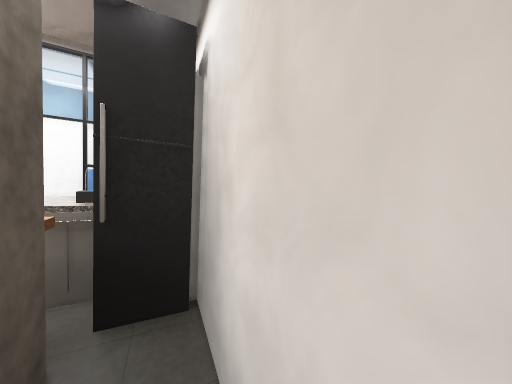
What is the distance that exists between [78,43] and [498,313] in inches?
162.67

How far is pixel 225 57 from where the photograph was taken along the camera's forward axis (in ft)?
4.070

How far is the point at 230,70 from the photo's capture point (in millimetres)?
1139

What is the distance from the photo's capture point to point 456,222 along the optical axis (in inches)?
9.84

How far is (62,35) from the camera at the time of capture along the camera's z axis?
8.103ft

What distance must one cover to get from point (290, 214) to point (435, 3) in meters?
0.473

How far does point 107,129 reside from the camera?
1.512 meters

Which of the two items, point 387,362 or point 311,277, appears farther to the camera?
point 311,277

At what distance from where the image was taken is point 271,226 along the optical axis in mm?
675

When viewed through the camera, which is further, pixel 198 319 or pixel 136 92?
pixel 198 319

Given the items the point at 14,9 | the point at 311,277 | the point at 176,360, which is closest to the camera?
the point at 311,277

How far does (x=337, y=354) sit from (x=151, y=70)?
207.8cm

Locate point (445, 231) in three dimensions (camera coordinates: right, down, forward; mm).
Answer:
(252, 53, 260)

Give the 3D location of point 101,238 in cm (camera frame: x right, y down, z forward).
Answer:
(-122.4, 36.8, 154.4)

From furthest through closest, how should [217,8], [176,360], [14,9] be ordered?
[217,8] > [176,360] > [14,9]

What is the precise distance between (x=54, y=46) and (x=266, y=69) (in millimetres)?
3258

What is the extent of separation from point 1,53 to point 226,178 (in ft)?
3.615

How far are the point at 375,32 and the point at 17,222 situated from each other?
1564 millimetres

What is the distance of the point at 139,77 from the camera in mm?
1576

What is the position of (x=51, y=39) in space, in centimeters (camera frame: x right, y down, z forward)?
(-260.7, -194.4, 248.4)

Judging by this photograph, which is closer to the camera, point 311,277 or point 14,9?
point 311,277

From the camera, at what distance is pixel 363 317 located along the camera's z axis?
36.2 centimetres

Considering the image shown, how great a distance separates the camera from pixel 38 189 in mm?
1103
